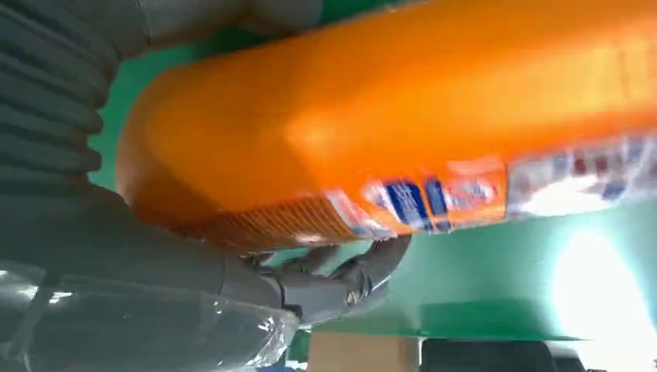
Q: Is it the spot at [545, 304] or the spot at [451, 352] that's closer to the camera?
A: The spot at [545, 304]
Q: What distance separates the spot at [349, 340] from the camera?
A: 72.6 cm
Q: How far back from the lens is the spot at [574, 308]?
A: 34.0 cm
